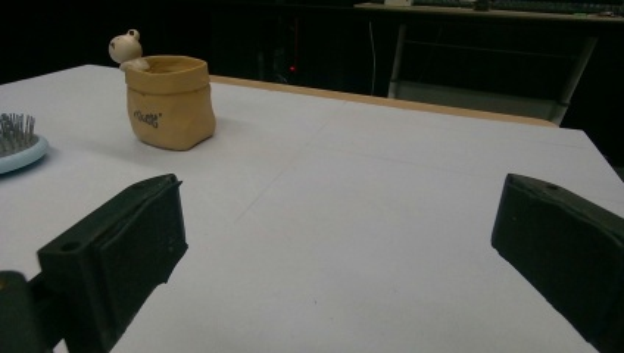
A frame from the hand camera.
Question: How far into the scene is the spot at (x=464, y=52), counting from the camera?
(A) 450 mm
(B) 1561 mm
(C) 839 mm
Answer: B

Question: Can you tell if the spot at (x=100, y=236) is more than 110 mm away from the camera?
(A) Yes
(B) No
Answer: B

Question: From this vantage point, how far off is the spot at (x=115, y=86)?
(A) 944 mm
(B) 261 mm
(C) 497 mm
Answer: C

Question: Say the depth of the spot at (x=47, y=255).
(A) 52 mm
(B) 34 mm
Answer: A

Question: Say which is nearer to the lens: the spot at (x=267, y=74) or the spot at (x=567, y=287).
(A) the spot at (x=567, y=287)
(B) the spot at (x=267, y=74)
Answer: A

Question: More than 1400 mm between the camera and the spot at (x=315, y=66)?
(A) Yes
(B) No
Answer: A

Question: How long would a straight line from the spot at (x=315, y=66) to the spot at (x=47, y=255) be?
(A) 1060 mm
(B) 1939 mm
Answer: B

